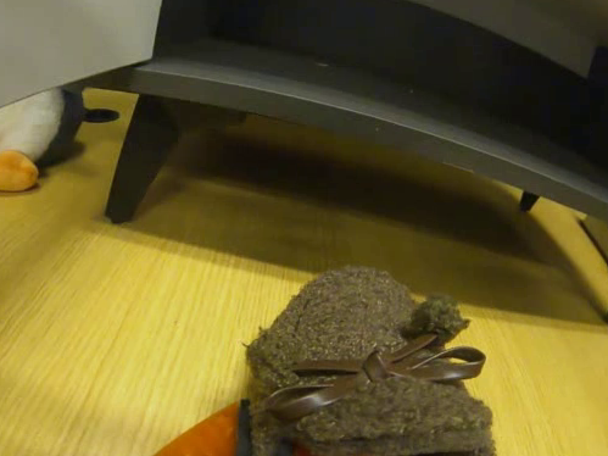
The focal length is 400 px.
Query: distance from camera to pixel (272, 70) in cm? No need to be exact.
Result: 24
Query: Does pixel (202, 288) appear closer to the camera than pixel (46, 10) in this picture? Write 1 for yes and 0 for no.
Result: 0
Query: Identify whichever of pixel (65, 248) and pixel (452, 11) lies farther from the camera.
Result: pixel (452, 11)
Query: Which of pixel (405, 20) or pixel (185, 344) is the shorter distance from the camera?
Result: pixel (185, 344)
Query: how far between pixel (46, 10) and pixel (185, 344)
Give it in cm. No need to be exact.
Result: 19
